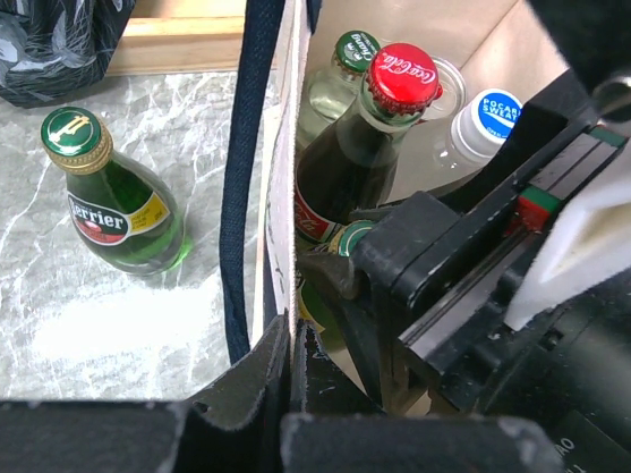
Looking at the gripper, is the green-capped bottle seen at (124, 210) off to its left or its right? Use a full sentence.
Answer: To reach the green-capped bottle seen at (124, 210), the hand has to go left.
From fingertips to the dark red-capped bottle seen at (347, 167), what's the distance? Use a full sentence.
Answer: From the end effector fingertips to the dark red-capped bottle seen at (347, 167) it is 9.7 cm.
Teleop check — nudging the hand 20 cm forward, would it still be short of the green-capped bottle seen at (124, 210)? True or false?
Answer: False.
